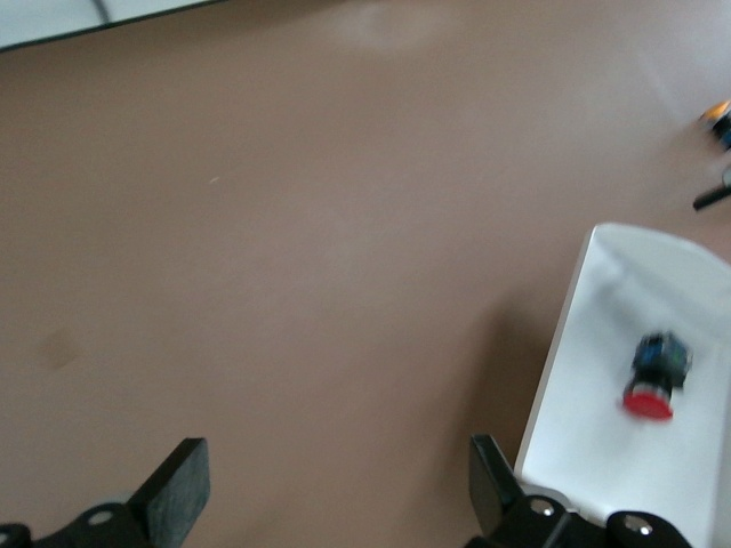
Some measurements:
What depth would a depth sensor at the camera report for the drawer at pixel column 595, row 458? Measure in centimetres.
39.3
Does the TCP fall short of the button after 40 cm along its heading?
nope
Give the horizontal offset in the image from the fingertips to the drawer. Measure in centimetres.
right 21.3
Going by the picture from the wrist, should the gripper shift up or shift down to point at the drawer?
down
